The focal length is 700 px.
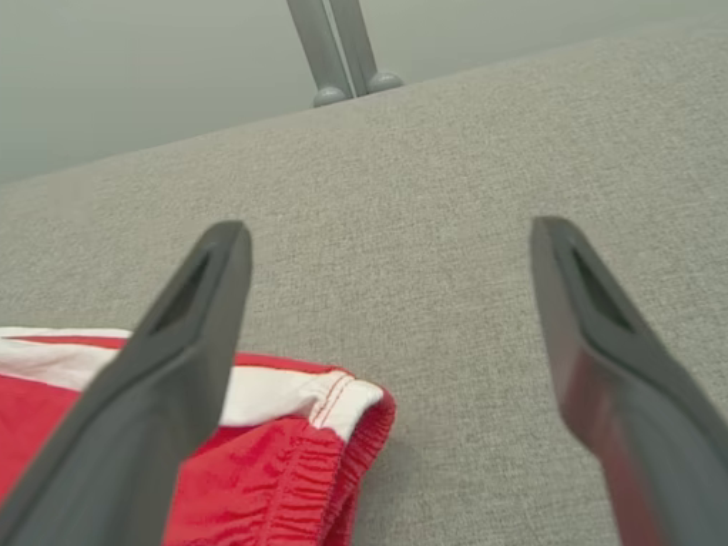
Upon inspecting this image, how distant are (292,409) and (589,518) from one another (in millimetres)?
102

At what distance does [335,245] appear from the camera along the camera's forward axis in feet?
1.18

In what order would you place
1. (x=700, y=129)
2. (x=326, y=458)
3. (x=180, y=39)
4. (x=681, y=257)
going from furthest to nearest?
(x=180, y=39) > (x=700, y=129) > (x=681, y=257) > (x=326, y=458)

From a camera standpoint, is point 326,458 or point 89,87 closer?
point 326,458

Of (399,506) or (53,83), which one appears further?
(53,83)

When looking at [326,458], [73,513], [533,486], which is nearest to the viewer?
[73,513]

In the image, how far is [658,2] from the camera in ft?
2.37

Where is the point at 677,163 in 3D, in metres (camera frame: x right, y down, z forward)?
(0.157, -0.054, 0.345)

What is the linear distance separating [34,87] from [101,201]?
1.337ft

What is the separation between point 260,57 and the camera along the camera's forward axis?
76.8cm

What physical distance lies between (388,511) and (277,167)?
0.24 m

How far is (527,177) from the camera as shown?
364 millimetres

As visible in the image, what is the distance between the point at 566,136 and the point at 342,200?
0.13 m

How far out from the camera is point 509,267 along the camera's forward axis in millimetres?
320

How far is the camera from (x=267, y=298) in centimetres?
34.4

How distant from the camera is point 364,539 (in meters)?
0.25

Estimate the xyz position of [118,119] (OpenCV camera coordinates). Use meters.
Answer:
(-0.287, -0.180, 0.812)

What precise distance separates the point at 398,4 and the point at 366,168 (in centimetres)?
40.3

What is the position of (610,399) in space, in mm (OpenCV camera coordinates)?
(27, 14, 79)

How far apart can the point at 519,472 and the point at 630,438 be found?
188 mm

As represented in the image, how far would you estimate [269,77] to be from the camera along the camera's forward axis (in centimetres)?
78.3

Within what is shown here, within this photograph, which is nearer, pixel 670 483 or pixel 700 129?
pixel 670 483

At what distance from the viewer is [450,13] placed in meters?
0.74
